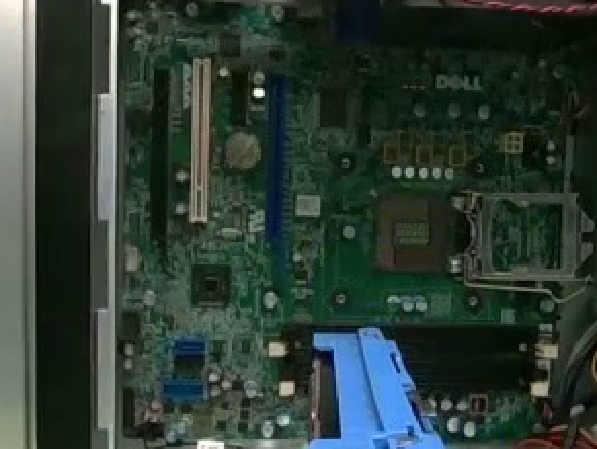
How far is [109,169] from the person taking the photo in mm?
290

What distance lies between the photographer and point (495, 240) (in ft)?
1.474

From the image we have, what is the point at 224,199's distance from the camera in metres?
0.442

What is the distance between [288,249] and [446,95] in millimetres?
121

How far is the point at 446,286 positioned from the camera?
0.451m

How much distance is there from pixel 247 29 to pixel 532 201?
18.1cm

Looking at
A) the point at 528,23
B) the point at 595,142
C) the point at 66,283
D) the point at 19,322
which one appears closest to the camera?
the point at 66,283

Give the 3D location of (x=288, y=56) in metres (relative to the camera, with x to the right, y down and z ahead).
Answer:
(-0.005, -0.090, 0.441)

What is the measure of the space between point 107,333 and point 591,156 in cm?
27.9

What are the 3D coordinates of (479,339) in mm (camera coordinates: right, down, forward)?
(101, 64, 450)

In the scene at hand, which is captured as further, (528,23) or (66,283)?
(528,23)

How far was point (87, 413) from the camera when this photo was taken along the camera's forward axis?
28.9 cm

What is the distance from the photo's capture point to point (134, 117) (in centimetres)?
43.5

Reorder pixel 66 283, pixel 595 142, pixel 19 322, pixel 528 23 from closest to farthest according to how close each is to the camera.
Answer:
pixel 66 283 → pixel 528 23 → pixel 595 142 → pixel 19 322

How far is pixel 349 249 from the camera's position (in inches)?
17.63

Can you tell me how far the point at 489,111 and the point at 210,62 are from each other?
0.498 ft

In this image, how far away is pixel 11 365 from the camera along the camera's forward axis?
462 millimetres

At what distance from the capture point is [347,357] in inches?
8.44

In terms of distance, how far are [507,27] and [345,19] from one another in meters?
0.096

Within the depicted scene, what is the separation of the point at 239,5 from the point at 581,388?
0.293 m

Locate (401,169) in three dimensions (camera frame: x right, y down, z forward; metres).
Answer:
(0.057, -0.030, 0.446)

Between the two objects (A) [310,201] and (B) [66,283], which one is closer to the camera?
(B) [66,283]
